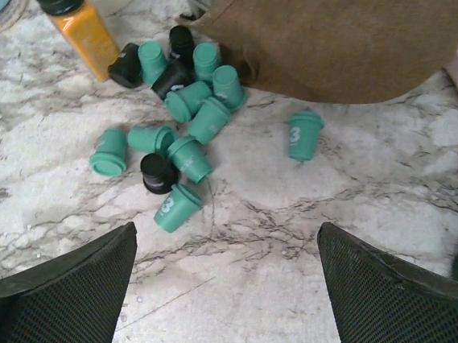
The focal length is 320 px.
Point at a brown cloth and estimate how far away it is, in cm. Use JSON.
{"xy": [340, 51], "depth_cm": 27.5}
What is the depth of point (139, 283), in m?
0.308
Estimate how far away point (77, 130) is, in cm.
35.8
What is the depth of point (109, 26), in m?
0.394
